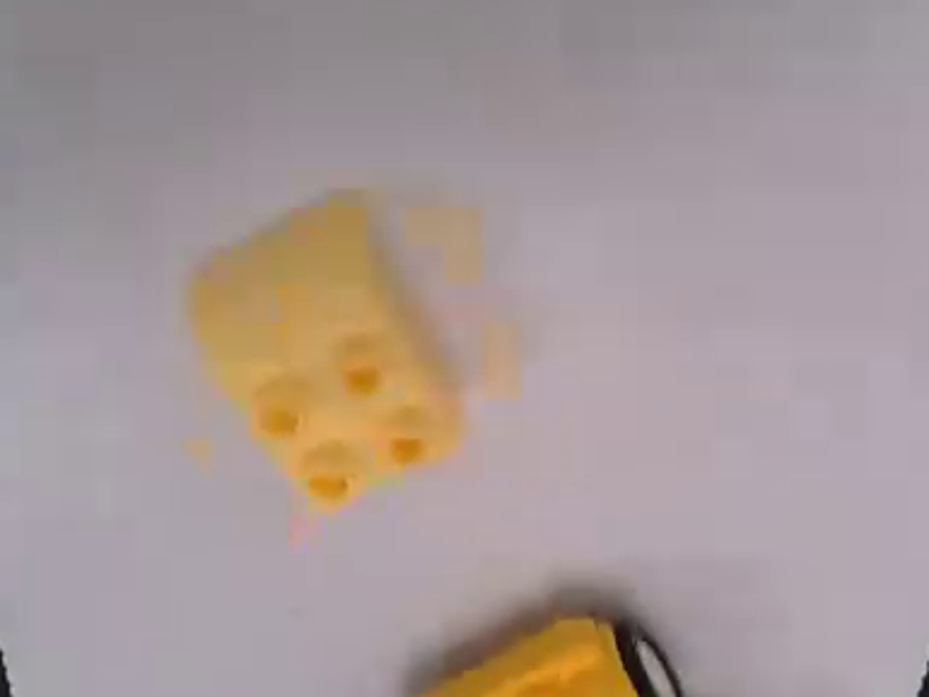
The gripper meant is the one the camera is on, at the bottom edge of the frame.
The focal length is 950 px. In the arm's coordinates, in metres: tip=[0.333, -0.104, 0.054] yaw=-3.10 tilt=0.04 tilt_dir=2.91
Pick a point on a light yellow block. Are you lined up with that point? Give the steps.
Light yellow block: pixel (312, 334)
Where the gripper would land: (448, 301)
Error right in the picture ≈ -0.022 m
Error up in the picture ≈ 0.005 m (measured in the arm's xy plane; from this camera angle, the point appears below the landing spot)
Picture right, in the arm's axes = (cos(yaw), sin(yaw)) = (cos(-3.10), sin(-3.10)) = (-0.999, -0.042)
Picture up, in the arm's axes = (-sin(yaw), cos(yaw)) = (0.042, -0.999)
Move = error right × picture right + error up × picture up = -0.022 × (-0.999, -0.042) + 0.005 × (0.042, -0.999) = (0.022, -0.004) m
Goal = tip + move = (0.333, -0.104) + (0.022, -0.004) = (0.355, -0.108) m
Length of the move = √(0.022² + (-0.004)²) = 0.022 m
Lined up (within 0.02 m)? 0.022 ≥ 0.02, so no
